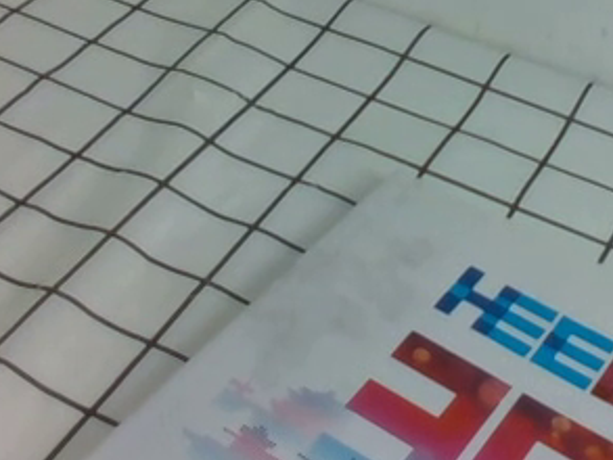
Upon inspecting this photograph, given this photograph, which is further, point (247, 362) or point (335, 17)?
point (335, 17)

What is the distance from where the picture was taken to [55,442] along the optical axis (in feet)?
1.584

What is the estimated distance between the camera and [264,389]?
49.4 cm

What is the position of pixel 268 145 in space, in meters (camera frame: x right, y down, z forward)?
(-0.018, -0.041, 0.617)

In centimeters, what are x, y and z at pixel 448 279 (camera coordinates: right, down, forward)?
(6.1, 2.1, 54.6)

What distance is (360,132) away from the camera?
2.065ft

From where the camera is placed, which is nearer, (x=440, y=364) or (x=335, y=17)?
(x=440, y=364)

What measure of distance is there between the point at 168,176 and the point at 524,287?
0.172 meters

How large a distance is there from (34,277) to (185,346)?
7.3cm

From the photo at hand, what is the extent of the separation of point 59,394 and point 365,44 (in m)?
0.278

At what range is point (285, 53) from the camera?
0.673 m

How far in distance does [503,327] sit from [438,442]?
69 millimetres

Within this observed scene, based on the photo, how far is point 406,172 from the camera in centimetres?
60.9

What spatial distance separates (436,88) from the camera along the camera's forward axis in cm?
66.0

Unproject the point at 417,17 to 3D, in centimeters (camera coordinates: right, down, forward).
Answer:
(6.2, -12.0, 70.6)

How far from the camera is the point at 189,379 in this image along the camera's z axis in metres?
0.496

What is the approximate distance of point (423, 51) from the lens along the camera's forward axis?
0.684 meters

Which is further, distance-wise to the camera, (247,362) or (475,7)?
(475,7)

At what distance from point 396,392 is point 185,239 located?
126mm

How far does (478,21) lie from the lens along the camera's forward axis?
2.261 feet

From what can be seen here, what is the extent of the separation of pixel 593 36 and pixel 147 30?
0.236m
